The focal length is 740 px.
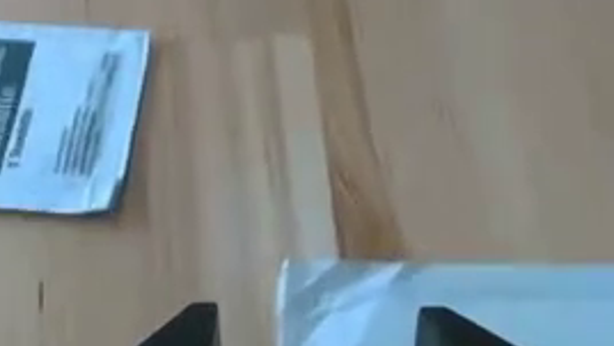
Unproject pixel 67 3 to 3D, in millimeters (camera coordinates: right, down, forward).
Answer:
(-64, -45, 198)

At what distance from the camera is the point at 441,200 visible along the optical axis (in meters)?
0.179

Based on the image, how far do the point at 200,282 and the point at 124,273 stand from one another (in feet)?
0.057

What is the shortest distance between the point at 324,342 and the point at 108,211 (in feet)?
0.192

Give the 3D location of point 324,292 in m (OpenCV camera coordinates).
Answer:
(0.004, 0.027, 0.167)

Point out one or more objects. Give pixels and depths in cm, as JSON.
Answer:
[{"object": "plain white packet", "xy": [578, 324], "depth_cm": 16.7}]

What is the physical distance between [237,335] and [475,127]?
0.079 meters

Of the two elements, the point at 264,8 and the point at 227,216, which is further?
the point at 264,8

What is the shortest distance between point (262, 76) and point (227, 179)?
3.0 centimetres

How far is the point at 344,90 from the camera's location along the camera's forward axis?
0.191 metres

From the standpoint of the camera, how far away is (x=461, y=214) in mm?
178

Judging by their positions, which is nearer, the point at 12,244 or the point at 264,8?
the point at 12,244

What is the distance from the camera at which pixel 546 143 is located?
0.188m

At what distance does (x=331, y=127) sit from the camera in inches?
7.32

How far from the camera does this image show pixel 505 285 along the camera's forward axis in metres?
0.170

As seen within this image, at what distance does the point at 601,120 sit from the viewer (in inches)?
7.56

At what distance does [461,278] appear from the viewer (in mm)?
170
